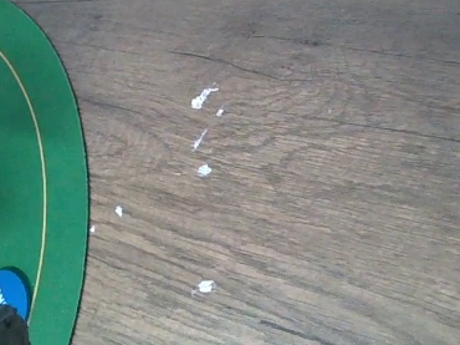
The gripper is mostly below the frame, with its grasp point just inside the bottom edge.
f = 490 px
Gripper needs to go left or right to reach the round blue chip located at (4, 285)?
I'm going with left.
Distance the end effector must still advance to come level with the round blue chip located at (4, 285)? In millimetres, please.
182 millimetres from the fingertips.
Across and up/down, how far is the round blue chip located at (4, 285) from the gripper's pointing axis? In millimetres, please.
Go 167 millimetres left and 140 millimetres down.
